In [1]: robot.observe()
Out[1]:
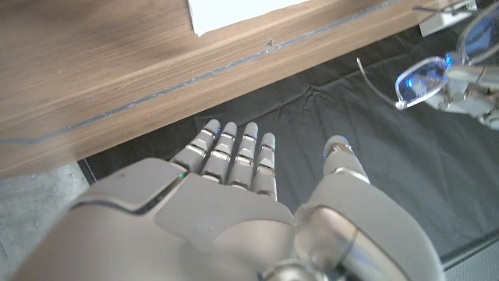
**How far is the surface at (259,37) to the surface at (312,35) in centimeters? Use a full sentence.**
The surface at (312,35) lies at a distance from the surface at (259,37) of about 13.7 centimeters.

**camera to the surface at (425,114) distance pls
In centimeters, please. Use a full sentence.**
The depth of the surface at (425,114) is 64.9 centimeters.

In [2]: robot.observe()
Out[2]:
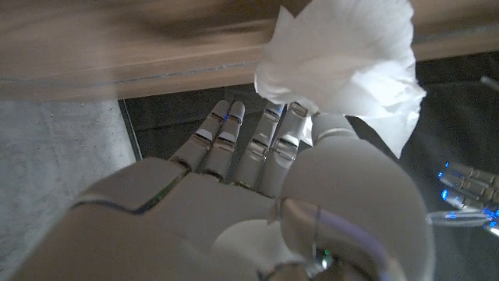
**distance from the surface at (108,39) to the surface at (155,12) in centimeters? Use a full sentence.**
The straight-line distance between the surface at (108,39) and the surface at (155,12) is 5.3 centimeters.

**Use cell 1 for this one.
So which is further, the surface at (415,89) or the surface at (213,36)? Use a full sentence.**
Of the two, the surface at (415,89) and the surface at (213,36), the farther is the surface at (415,89).

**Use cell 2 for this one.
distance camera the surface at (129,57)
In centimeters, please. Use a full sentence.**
The camera sees the surface at (129,57) at a depth of 15.5 centimeters.

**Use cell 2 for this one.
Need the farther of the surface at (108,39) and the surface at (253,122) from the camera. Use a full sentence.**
From the camera's viewpoint, the farther of the surface at (108,39) and the surface at (253,122) is the surface at (253,122).

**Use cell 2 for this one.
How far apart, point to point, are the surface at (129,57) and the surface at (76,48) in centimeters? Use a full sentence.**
As the crow flies, the surface at (129,57) to the surface at (76,48) is 3.3 centimeters.

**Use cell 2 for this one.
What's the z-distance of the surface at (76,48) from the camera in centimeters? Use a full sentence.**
In camera coordinates, the surface at (76,48) has a depth of 13.1 centimeters.

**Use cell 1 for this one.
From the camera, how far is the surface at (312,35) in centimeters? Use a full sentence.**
Along the camera's viewing axis, the surface at (312,35) is 33.3 centimeters out.

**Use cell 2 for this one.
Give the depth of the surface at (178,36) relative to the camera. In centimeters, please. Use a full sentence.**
The camera sees the surface at (178,36) at a depth of 12.3 centimeters.

